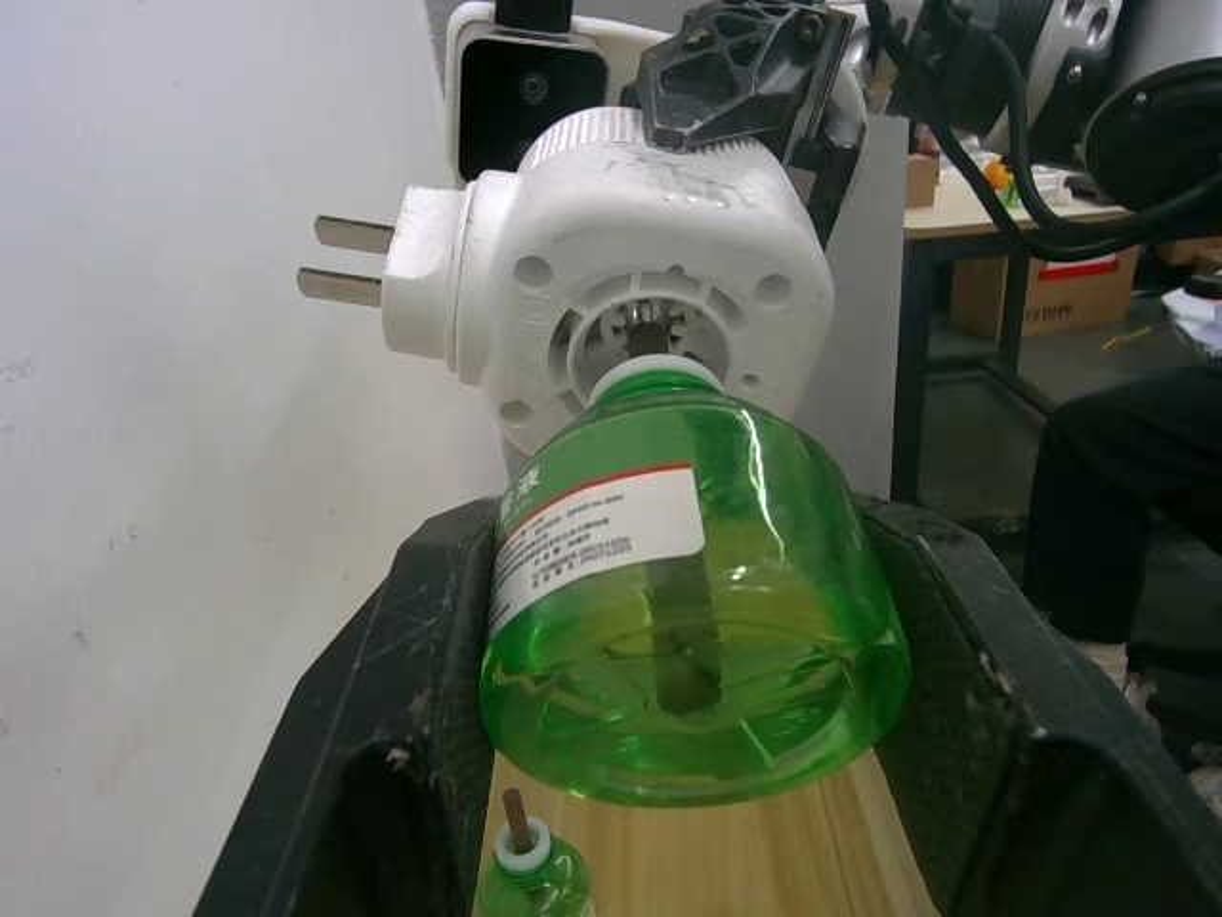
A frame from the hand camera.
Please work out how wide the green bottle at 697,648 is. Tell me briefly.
I'd put it at 3.7 centimetres.
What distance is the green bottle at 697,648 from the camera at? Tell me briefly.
Maybe 7.3 centimetres.
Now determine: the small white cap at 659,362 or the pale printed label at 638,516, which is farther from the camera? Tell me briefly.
The farther one is the small white cap.
